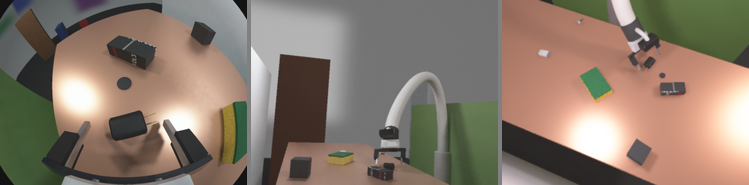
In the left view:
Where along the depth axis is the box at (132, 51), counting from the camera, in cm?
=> 13.6cm.
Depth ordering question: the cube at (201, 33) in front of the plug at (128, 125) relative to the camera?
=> No.
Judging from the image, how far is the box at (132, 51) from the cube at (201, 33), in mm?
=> 236mm.
